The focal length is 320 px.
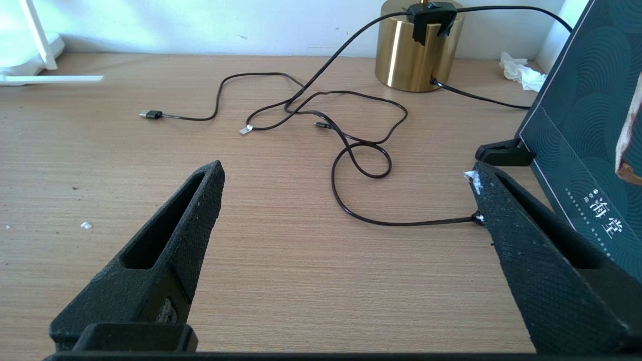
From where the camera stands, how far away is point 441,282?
0.30 m

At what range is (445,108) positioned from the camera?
48.5 centimetres

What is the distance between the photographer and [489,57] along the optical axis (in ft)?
1.93

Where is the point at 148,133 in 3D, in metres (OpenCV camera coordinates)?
(-0.239, -0.064, 0.444)

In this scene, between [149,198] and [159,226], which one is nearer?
[159,226]

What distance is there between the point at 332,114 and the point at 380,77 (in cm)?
11.8

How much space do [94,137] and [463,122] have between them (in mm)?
511

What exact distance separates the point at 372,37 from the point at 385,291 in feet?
1.47

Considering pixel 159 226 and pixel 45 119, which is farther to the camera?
pixel 45 119

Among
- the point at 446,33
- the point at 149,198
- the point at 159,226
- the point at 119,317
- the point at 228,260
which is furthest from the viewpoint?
the point at 446,33

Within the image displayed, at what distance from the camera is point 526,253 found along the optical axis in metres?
0.09

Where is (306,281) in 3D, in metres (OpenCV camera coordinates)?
(-0.015, 0.093, 0.298)

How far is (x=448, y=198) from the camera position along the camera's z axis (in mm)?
367

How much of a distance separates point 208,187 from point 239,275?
222mm

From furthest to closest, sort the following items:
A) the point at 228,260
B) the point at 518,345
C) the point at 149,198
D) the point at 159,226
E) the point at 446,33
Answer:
the point at 446,33 → the point at 149,198 → the point at 228,260 → the point at 518,345 → the point at 159,226

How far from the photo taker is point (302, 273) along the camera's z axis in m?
0.30

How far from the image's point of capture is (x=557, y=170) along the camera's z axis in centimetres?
35.9

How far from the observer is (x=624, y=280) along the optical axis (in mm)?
69

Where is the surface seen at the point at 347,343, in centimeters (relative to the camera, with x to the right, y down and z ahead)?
(2.0, 13.2, 26.1)

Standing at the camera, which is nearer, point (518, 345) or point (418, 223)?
point (518, 345)

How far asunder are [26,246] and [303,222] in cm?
27.6

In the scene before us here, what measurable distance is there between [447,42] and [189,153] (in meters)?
0.38

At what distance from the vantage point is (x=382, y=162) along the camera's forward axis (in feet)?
1.33
